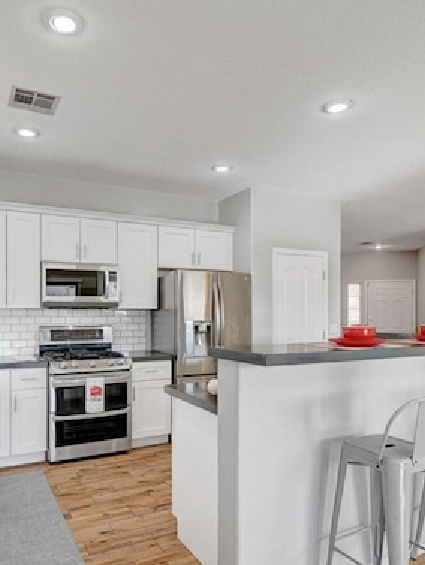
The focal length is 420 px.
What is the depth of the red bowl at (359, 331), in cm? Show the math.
Opposite edges: (341, 332), (376, 332)
Actual size ≈ 17.7 cm
Apparent size = 376 − 341 = 35 px
Distance from the camera = focal length × actual size ÷ apparent size = 420 × 17.7 ÷ 35 = 212.4 cm
